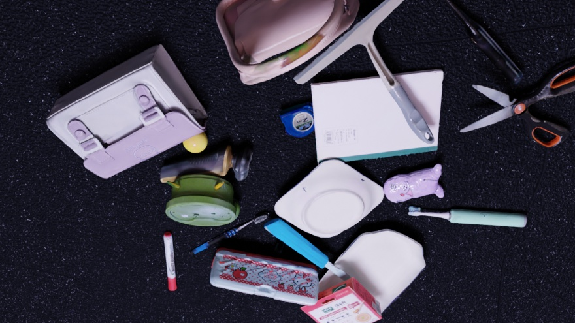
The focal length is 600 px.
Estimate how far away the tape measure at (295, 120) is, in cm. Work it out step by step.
Edge pixels: (298, 104), (298, 137)
Real size across the line of sight: about 5.4 cm
Size in pixels = 137 - 104 = 33 px
Distance = focal length * real size / size in pixels = 600 * 5.4 / 33 = 98.2 cm
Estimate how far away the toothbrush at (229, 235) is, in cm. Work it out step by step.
Edge pixels: (191, 252), (268, 215)
Real size across the line of sight: about 16.1 cm
Size in pixels = sqrt((268 - 191)^2 + (252 - 215)^2) = 85 px
Distance = focal length * real size / size in pixels = 600 * 16.1 / 85 = 113.6 cm
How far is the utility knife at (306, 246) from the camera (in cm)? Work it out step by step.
Edge pixels: (270, 220), (344, 279)
Real size across the line of sight: about 17.8 cm
Size in pixels = sqrt((344 - 270)^2 + (279 - 220)^2) = 95 px
Distance = focal length * real size / size in pixels = 600 * 17.8 / 95 = 112.4 cm
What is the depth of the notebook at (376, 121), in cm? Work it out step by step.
Edge pixels: (314, 124), (441, 110)
Real size across the line of sight: about 20.8 cm
Size in pixels = sqrt((441 - 314)^2 + (124 - 110)^2) = 128 px
Distance = focal length * real size / size in pixels = 600 * 20.8 / 128 = 97.5 cm
